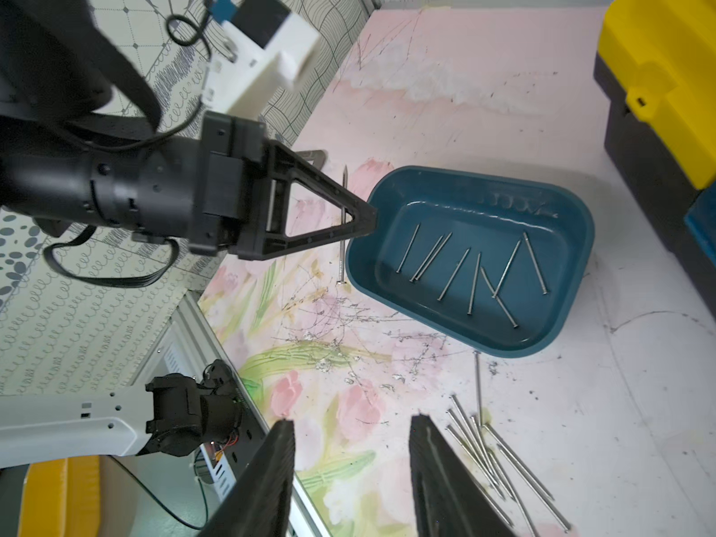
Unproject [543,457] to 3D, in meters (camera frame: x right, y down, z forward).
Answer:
(0.174, 0.166, 0.293)

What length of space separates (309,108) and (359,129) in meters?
0.207

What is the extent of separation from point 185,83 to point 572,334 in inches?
25.70

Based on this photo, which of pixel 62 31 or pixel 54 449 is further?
pixel 54 449

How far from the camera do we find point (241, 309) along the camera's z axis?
569 mm

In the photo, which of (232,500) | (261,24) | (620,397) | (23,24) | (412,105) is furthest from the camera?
(412,105)

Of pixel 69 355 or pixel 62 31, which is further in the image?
pixel 69 355

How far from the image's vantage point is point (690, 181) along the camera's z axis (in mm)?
197

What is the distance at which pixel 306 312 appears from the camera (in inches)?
19.19

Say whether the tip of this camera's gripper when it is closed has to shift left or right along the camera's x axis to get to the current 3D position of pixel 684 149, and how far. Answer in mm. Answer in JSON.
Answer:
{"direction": "right", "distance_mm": 202}

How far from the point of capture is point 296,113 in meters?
0.665

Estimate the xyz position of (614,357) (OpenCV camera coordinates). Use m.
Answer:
(0.237, 0.076, 0.288)

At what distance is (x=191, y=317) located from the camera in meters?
0.641

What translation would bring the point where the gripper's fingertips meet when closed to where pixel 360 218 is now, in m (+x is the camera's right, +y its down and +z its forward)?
(0.003, -0.080, 0.102)

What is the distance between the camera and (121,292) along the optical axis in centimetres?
58.7

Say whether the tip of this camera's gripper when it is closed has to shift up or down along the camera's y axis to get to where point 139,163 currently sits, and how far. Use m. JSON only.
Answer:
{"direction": "up", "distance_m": 0.101}

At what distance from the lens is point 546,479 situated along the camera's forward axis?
0.945 ft

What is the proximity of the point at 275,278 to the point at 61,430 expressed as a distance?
321 mm

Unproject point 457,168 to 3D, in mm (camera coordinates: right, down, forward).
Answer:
(138, -131, 423)

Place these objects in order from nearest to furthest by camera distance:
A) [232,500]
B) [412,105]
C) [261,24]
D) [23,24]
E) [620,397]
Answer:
[232,500], [23,24], [261,24], [620,397], [412,105]

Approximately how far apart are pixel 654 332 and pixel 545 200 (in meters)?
0.144

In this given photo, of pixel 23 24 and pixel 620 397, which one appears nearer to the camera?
pixel 23 24

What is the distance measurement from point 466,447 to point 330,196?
289mm

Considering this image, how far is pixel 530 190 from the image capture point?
12.17 inches

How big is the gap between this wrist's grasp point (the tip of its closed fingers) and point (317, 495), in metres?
0.374

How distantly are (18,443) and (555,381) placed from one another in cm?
51.5

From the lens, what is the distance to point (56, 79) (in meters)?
0.124
